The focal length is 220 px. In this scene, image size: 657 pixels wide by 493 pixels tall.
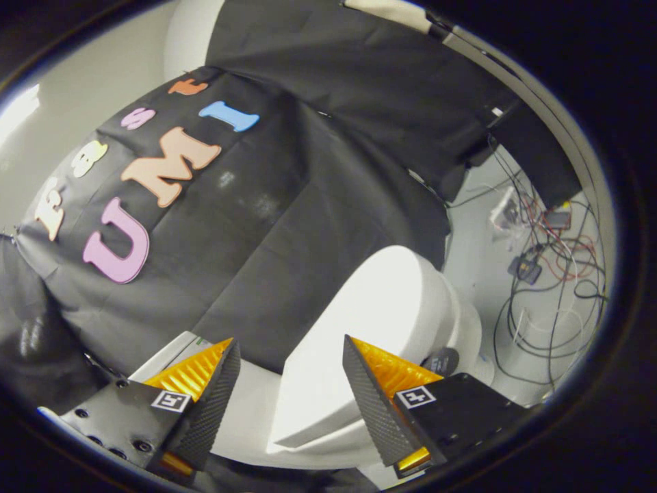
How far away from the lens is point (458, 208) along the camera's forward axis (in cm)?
88.8

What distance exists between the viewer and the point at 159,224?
1.949 ft

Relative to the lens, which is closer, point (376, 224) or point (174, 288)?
point (174, 288)

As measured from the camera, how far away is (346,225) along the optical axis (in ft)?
2.64

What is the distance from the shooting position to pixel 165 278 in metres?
0.58

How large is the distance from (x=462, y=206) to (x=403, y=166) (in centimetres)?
34.3

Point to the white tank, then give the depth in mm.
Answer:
(248, 404), 280 mm

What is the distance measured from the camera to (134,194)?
0.56 m

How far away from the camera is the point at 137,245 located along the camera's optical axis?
0.56 m

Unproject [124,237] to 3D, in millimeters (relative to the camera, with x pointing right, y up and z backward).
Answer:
(-705, 49, -543)

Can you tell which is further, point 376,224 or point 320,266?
point 376,224

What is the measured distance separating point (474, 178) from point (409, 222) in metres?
0.41

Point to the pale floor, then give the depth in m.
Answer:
(480,274), 0.539 m

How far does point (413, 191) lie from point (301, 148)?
52.3 centimetres

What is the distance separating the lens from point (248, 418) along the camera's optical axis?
238 mm

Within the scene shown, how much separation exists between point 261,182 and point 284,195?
9.9cm

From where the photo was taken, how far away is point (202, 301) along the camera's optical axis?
1.962 feet

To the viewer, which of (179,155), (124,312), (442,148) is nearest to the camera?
(124,312)

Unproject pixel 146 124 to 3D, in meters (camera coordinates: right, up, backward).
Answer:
(-0.759, 0.644, -0.592)
